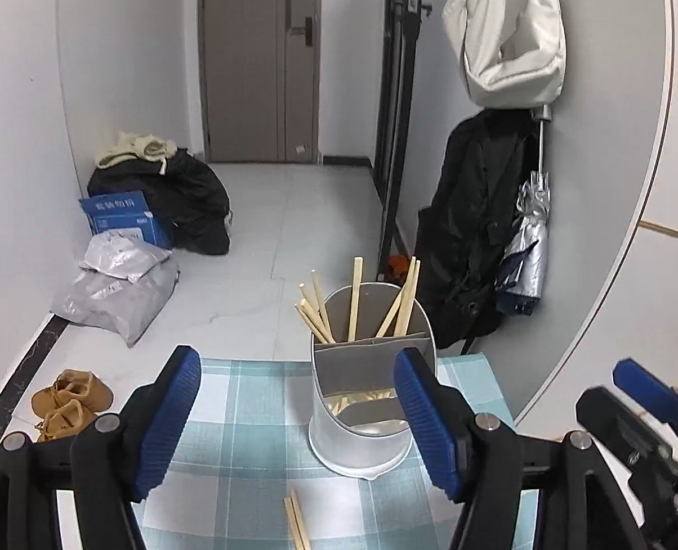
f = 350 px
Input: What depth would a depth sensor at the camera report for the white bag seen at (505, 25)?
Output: about 0.389 m
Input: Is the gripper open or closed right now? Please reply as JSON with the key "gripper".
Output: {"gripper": "open"}
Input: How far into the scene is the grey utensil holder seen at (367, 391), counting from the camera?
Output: about 0.313 m
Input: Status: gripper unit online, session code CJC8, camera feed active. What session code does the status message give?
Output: The session code is CJC8.
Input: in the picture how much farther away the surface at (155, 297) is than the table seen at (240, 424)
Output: about 0.669 m
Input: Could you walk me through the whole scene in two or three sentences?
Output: A gripper with blue pads reaches over a surface covered in a teal and white checked cloth, where a grey container holds several light wooden sticks and a pair of similar sticks lies in front of it. Beyond it is a pale tiled hallway leading to a brown door, with bags, a blue box and tan shoes on the floor to the left. On the right, a white bag, a dark garment or bag and a silvery folded umbrella hang by the wall.
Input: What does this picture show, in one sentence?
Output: It shows a robotic gripper over a checked tablecloth with a container of wooden sticks, with a hallway and a door in the background.
